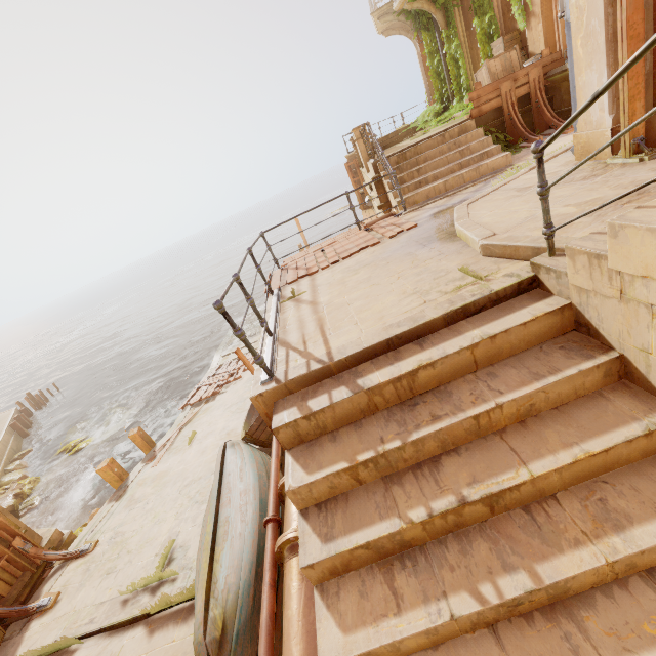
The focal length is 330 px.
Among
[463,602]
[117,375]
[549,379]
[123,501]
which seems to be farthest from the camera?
[117,375]

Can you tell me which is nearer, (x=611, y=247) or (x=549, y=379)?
(x=611, y=247)

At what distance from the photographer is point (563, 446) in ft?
7.82

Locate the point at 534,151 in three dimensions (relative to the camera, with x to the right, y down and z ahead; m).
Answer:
(1.68, -1.44, 2.67)

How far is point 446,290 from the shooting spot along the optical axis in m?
3.64

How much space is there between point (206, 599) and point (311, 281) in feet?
16.1

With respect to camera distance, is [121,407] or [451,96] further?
[121,407]

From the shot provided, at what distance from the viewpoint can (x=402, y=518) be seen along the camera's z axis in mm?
2416

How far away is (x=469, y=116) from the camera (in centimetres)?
905

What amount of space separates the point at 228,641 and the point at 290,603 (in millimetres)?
1019

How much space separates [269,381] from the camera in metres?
3.50

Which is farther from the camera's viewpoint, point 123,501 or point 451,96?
point 451,96

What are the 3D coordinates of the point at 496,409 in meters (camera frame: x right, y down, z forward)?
(1.35, 0.65, 2.62)

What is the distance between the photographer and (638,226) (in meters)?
1.98

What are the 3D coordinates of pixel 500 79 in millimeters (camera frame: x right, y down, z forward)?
(4517, -6501, 8578)

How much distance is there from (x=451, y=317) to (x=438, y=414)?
102 centimetres

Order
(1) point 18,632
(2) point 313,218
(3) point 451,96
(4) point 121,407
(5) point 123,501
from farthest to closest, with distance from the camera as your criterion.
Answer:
(2) point 313,218, (4) point 121,407, (3) point 451,96, (5) point 123,501, (1) point 18,632

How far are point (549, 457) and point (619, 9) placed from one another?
4.91 meters

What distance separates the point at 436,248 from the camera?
491 centimetres

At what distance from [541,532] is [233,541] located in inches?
168

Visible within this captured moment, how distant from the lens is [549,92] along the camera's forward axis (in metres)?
8.75

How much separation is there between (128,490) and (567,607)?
454 inches

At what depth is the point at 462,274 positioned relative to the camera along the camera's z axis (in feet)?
12.5
